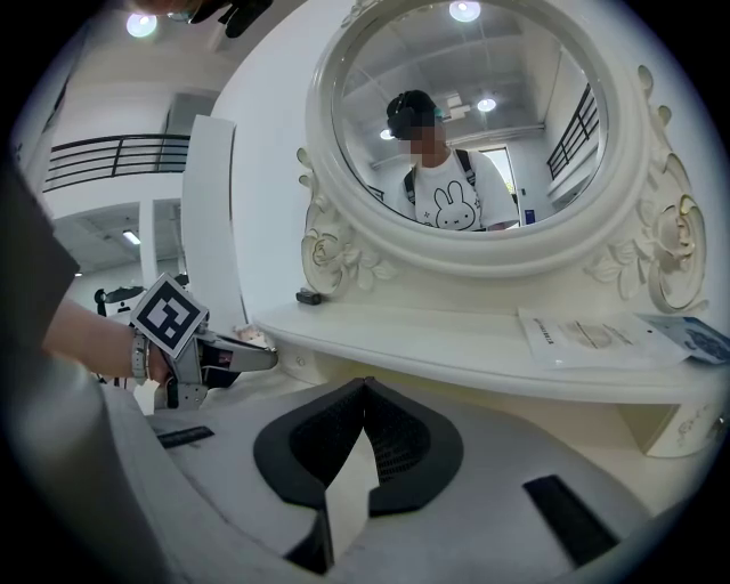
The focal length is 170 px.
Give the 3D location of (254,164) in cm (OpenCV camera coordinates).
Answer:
(-41.5, -47.6, 49.8)

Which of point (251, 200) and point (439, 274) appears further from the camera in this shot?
point (251, 200)

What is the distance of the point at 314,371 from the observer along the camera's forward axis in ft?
0.714

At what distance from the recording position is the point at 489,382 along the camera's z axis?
3.36 inches

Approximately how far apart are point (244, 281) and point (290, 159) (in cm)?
62.6

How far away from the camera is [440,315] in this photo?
200 millimetres

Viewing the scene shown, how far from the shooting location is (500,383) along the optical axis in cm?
8.2

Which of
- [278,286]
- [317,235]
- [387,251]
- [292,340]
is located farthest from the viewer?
[278,286]

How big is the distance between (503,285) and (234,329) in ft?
3.551

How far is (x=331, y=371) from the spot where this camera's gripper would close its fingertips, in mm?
132

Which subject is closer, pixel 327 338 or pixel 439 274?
pixel 327 338

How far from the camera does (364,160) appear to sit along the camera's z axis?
24.7 centimetres

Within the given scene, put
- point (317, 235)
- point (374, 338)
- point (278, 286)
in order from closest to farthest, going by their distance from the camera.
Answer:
point (374, 338) → point (317, 235) → point (278, 286)

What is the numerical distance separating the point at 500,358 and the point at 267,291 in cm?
66.4

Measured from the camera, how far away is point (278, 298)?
53.1 cm

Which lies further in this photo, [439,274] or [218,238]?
[218,238]

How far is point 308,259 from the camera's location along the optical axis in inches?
12.95

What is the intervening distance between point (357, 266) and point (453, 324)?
16.5 cm

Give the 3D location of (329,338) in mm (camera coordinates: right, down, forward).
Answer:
(-37, 48, 171)

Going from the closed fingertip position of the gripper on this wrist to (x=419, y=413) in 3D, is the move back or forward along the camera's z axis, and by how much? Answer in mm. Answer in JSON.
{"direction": "back", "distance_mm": 41}

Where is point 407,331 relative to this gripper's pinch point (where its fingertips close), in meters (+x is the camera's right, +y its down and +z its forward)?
(0.051, -0.012, 0.064)

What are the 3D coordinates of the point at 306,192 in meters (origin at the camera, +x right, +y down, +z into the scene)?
(-0.136, -0.229, 0.356)

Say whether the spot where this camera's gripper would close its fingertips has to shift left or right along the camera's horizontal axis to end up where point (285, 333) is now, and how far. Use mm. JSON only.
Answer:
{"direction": "left", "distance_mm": 89}

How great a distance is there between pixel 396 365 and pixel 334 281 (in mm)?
211

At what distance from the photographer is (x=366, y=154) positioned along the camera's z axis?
0.804 ft

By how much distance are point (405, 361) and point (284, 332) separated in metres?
0.151

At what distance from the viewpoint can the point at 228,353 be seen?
0.173 metres
